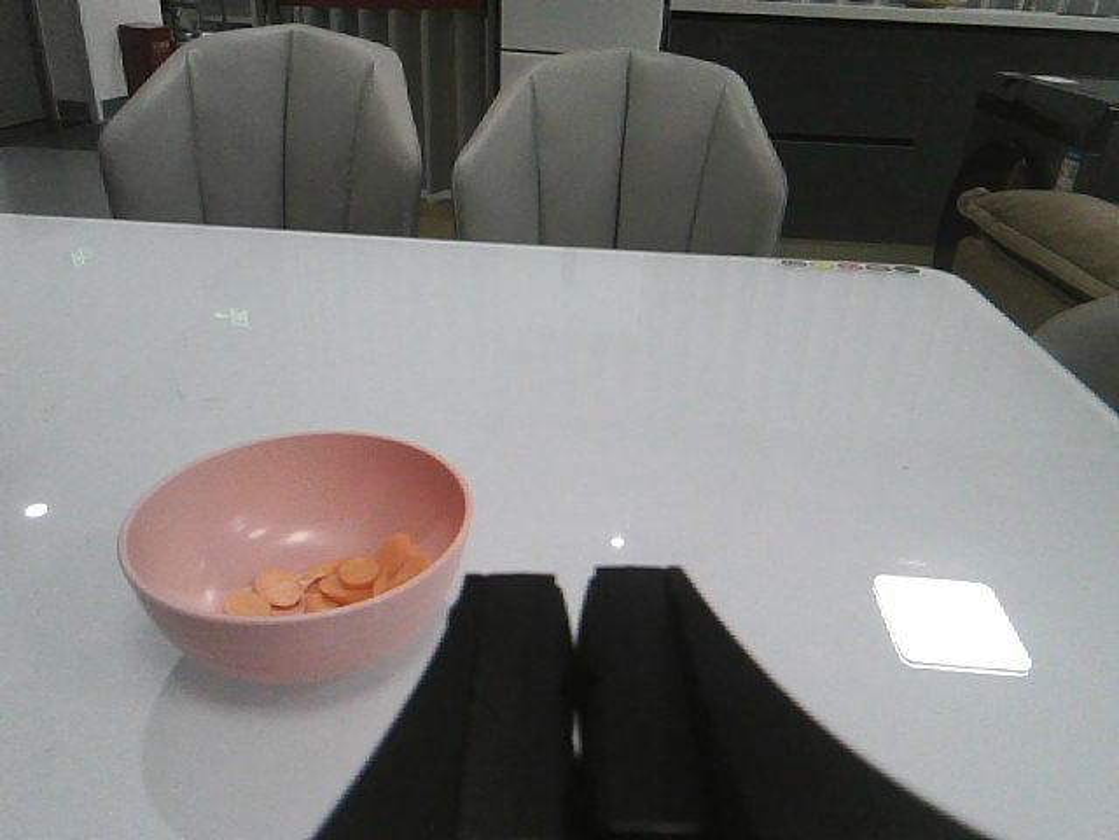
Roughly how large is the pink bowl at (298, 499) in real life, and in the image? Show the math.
Physical span ≈ 12.2 cm
Edges: (119, 557), (458, 557)
Apparent span = 458 − 119 = 339 px
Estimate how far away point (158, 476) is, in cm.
47.6
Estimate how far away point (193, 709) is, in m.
0.332
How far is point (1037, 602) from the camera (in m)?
0.411
